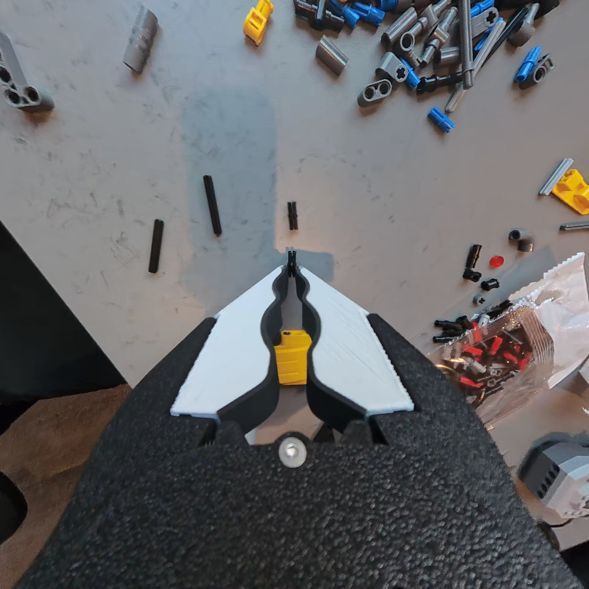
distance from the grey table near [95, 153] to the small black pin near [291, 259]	4.6 in
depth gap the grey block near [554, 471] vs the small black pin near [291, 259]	2.7 in
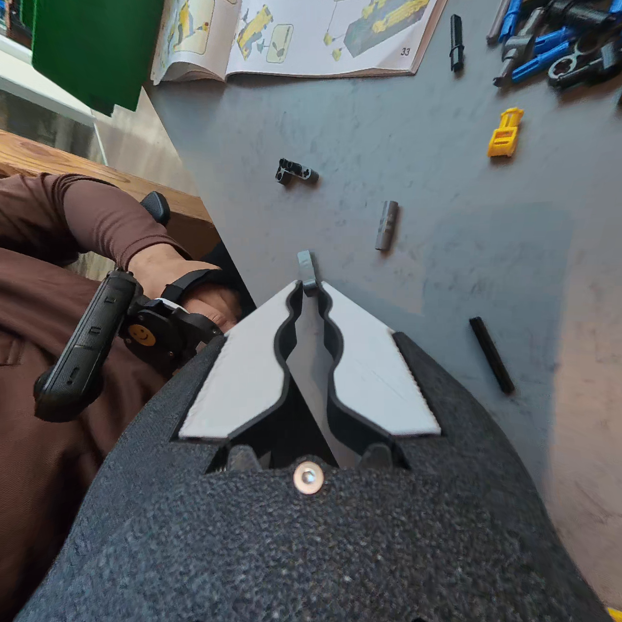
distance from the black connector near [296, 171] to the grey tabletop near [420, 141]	2.9 in
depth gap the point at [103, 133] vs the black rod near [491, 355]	115.6 in
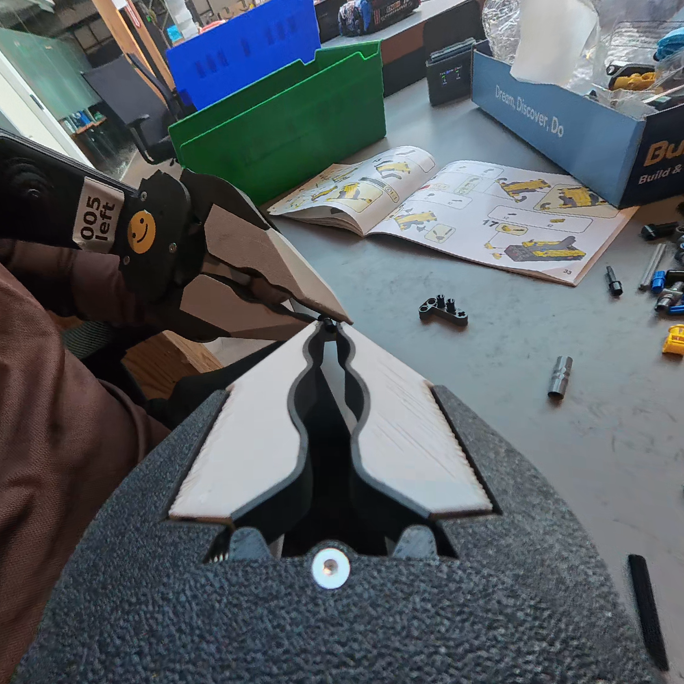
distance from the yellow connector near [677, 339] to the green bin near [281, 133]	17.4 in
